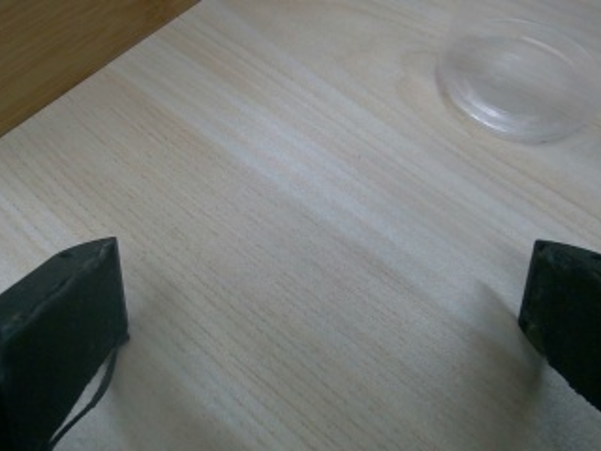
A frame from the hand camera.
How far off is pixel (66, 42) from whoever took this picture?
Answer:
0.117m
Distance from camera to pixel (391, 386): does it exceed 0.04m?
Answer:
Yep
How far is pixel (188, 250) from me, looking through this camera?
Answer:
0.104m
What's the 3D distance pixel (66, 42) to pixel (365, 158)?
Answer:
0.095m
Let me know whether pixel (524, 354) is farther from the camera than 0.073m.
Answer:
Yep
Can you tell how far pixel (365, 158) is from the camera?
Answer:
0.119m
